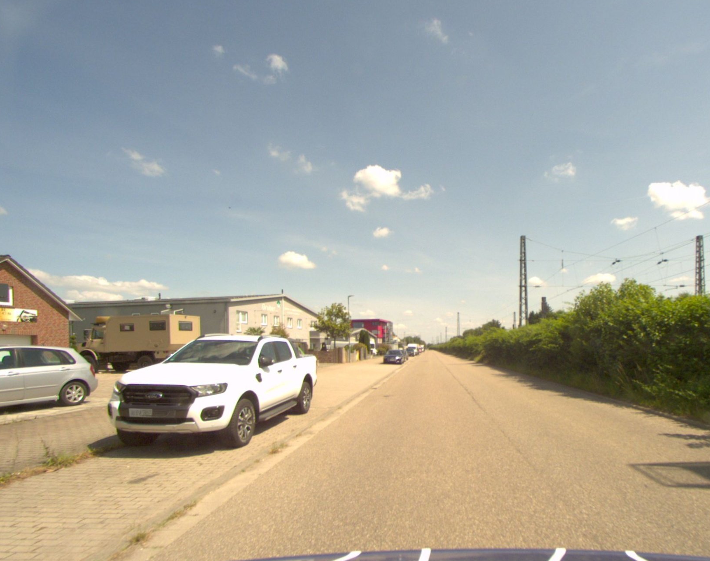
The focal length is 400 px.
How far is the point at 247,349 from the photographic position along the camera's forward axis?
771 centimetres

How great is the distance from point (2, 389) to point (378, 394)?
30.8 ft

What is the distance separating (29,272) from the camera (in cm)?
2604

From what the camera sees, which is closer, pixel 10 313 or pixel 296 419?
pixel 296 419

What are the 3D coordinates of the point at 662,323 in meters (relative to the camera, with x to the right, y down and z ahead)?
(7.42, 0.92, 8.44)

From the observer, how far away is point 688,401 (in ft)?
21.3

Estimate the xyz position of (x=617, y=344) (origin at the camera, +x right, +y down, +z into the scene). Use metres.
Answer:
(7.69, 1.76, 10.36)

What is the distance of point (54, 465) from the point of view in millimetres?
5765

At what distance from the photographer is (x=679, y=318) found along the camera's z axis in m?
7.85

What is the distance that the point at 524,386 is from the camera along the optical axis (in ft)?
46.5

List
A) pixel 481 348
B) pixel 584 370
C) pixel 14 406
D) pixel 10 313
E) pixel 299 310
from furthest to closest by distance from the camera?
pixel 299 310, pixel 481 348, pixel 10 313, pixel 584 370, pixel 14 406

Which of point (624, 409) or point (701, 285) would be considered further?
point (701, 285)

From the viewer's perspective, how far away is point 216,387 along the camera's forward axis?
241 inches

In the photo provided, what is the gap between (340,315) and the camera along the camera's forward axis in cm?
3951

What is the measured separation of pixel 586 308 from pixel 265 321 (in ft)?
129

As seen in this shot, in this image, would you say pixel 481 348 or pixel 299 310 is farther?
pixel 299 310

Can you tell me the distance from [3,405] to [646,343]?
14160 mm

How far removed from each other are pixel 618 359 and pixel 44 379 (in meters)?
14.0

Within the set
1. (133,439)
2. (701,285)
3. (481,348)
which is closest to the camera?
(133,439)

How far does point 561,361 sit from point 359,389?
7977 mm

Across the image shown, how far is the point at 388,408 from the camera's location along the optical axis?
425 inches

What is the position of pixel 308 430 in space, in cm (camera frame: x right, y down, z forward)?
(-92, 307, 810)

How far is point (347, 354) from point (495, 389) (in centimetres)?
2519
